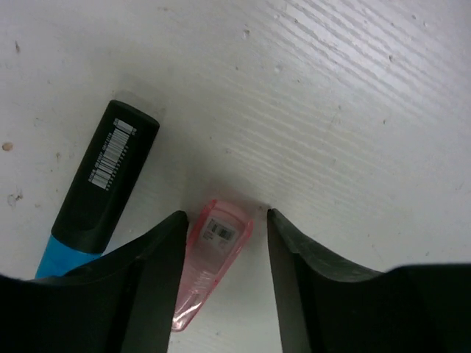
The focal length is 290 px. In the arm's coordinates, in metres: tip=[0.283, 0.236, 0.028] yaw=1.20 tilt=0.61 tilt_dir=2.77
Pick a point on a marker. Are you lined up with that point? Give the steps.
Marker: pixel (103, 195)
Where the gripper would land if it went straight down: (226, 216)
Offset right in the picture ≈ -0.057 m
Offset up in the picture ≈ 0.015 m
Picture right, in the arm's axes = (cos(yaw), sin(yaw)) = (cos(1.20), sin(1.20)) = (0.362, 0.932)
Picture up, in the arm's axes = (-sin(yaw), cos(yaw)) = (-0.932, 0.362)
Move = offset right × picture right + offset up × picture up = -0.057 × (0.362, 0.932) + 0.015 × (-0.932, 0.362) = (-0.035, -0.048) m
Target = tip + move = (0.283, 0.236) + (-0.035, -0.048) = (0.248, 0.188) m
Length of the move = √((-0.035)² + (-0.048)²) = 0.059 m
Lined up (within 0.02 m)? 0.059 ≥ 0.02, so no
